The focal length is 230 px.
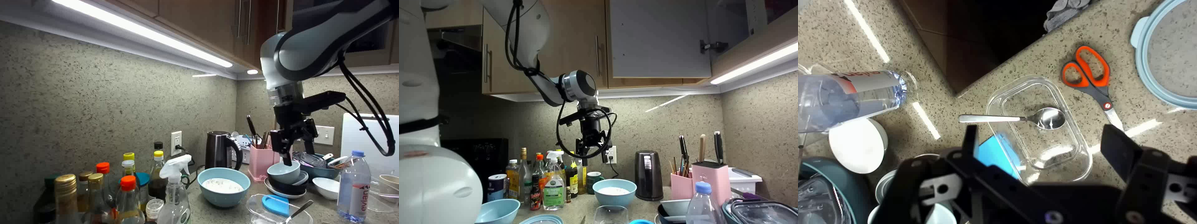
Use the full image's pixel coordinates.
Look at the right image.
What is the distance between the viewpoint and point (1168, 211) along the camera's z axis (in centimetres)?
41.3

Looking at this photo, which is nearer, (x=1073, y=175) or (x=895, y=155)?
(x=1073, y=175)

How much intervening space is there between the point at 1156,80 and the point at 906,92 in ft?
1.48

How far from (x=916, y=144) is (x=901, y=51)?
0.20 meters

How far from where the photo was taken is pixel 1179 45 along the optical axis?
33.9 cm

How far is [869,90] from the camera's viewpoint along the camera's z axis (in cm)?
37.2

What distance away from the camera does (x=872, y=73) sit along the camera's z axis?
0.40 m

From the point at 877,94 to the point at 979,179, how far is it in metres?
0.36

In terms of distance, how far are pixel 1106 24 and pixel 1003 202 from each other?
36.6cm

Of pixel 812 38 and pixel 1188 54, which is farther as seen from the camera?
pixel 812 38

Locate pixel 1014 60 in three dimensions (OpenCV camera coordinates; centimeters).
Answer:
(2.8, -9.4, 40.7)

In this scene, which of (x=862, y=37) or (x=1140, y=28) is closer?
(x=1140, y=28)

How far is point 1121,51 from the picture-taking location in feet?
1.19

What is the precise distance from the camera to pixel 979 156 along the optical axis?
1.523 feet

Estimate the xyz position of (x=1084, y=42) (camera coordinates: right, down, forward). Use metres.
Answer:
(0.139, -0.114, 0.372)

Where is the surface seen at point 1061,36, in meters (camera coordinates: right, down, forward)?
(0.104, -0.127, 0.378)

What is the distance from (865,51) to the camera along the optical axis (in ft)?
1.55

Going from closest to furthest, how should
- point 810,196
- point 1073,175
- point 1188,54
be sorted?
point 1188,54
point 1073,175
point 810,196

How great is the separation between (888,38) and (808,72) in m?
0.22

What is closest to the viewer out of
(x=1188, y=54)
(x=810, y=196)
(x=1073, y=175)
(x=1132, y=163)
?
(x=1132, y=163)

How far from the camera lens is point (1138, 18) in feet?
1.13

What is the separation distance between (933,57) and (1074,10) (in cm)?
26.7

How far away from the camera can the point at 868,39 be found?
46.4 centimetres
